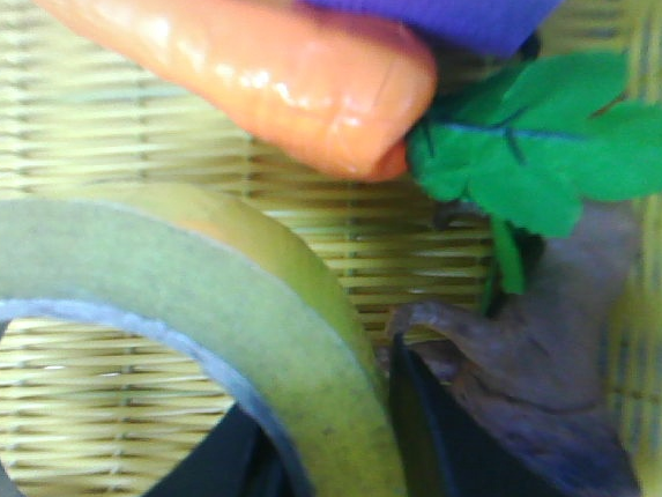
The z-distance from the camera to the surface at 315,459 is 84 millimetres.
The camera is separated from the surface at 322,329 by 82 millimetres.
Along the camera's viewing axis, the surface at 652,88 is 155 millimetres out.
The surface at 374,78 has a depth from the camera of 132 millimetres.
